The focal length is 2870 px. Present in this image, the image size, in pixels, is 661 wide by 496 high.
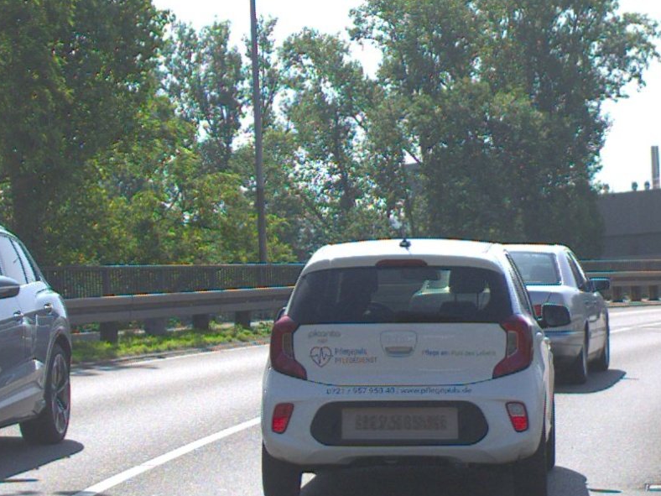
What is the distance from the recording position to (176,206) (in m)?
53.7

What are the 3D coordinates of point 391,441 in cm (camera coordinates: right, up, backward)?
(32, -100, -1499)

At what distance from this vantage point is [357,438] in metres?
14.9

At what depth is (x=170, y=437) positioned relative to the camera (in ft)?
68.9

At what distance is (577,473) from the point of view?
59.3ft

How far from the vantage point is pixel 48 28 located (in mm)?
38336

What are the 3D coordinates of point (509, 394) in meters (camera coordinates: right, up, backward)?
(0.95, -0.77, -15.20)

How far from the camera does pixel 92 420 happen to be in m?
21.2

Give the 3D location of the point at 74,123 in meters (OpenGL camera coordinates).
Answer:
(-3.85, 1.86, -43.21)

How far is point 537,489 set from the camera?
15.3 meters

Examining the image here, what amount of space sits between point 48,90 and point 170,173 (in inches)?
582

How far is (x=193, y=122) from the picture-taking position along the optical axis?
5130 centimetres

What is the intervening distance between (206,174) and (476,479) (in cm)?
3787

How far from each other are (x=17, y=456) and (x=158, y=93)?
25900 millimetres

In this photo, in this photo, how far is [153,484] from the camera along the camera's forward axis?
1734cm
